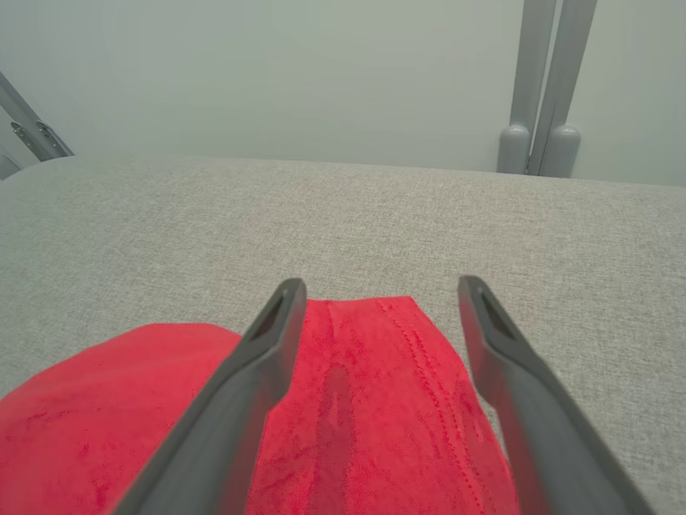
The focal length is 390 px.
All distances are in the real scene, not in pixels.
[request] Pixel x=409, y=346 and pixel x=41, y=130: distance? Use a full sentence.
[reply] Measured in 3D, the distance from pixel x=409, y=346 to pixel x=41, y=130 is 40.8 inches.
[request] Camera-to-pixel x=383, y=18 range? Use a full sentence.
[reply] From where the picture was taken, pixel x=383, y=18 is about 19.0 inches away.
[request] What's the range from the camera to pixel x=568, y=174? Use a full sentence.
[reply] In this image, the depth of pixel x=568, y=174 is roughly 21.5 inches.
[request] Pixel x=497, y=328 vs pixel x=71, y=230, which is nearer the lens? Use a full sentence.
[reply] Comparing pixel x=497, y=328 with pixel x=71, y=230, the nearer to the camera is pixel x=497, y=328.
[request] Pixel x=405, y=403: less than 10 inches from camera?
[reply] yes
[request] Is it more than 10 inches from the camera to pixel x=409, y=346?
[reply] no
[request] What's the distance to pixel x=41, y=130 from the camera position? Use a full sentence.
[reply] From the lens, pixel x=41, y=130 is about 34.1 inches away.
